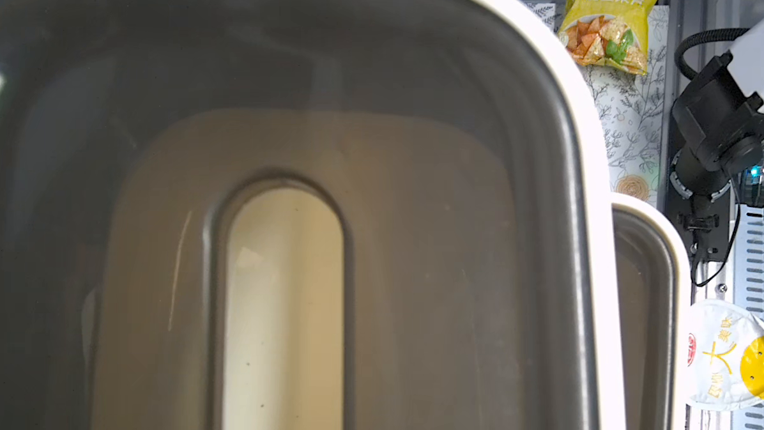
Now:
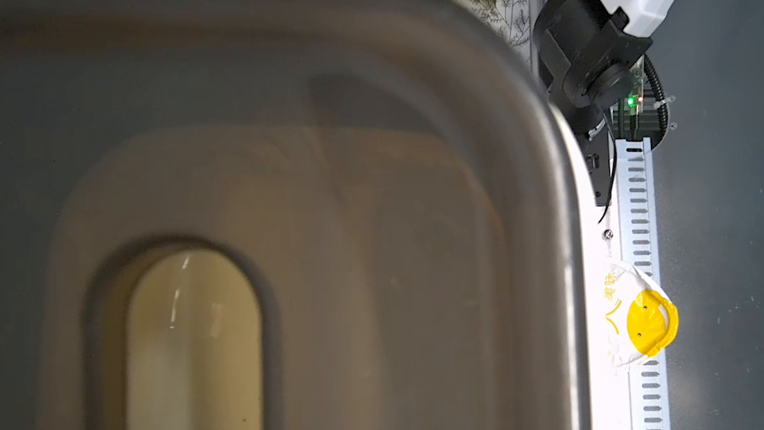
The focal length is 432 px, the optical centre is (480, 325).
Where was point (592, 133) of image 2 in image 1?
[715, 196]
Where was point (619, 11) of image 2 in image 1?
[754, 95]
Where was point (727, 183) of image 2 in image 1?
out of view
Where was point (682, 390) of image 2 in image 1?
out of view
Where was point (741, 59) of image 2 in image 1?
out of view
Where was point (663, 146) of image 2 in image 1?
out of view
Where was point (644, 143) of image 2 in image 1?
out of view
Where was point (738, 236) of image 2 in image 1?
out of view
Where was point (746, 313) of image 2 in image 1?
out of view
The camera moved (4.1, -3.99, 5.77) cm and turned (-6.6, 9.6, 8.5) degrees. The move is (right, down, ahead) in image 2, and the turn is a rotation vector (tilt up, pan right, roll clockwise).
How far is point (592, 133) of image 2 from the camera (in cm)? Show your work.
In image 1: (715, 196)
Lens distortion: small, but non-square pixels can throw off triangulation
Estimated depth ≈ 43.6 cm
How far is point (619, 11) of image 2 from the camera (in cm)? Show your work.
In image 1: (754, 95)
Lens distortion: small, but non-square pixels can throw off triangulation
Estimated depth ≈ 33.0 cm
